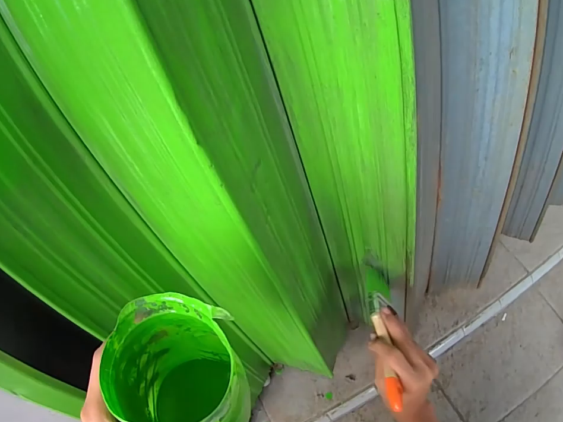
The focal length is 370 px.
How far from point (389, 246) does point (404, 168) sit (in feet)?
0.419

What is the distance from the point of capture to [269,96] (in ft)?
0.953

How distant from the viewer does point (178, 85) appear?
193 millimetres

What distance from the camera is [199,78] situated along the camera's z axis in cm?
21.0

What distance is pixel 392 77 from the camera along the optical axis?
0.817 ft

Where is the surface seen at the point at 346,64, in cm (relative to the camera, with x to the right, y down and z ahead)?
(4.7, -11.2, 25.8)

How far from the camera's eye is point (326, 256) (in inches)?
18.15

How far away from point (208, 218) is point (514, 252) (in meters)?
0.672

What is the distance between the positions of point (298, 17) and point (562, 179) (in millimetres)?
655

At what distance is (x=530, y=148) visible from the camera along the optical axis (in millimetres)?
477

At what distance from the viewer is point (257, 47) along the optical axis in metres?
0.262

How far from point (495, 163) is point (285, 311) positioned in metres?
0.317

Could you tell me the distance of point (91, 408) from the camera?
7.01 inches

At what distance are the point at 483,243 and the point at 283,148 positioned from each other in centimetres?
39.6

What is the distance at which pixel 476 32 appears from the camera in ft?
0.939

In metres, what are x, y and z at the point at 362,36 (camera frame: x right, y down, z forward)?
(0.054, -0.125, 0.233)

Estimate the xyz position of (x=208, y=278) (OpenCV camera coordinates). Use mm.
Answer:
(-81, 73, 394)
